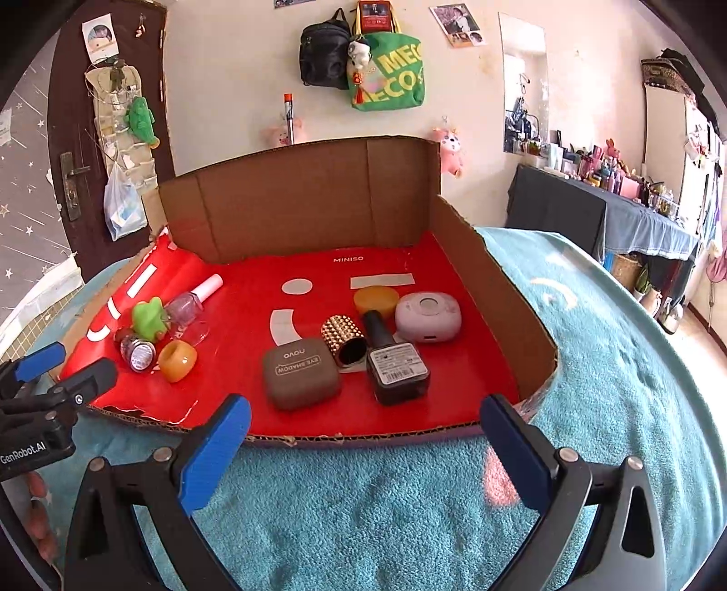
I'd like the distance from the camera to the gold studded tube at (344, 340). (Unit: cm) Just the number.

18.1

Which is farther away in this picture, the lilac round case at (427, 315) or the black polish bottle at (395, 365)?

lilac round case

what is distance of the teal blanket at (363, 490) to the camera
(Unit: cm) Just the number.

12.6

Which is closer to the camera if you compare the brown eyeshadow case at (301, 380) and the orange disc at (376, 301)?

brown eyeshadow case

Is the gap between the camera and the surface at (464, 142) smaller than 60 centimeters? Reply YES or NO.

NO

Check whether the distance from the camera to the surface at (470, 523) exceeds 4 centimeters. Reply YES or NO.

YES

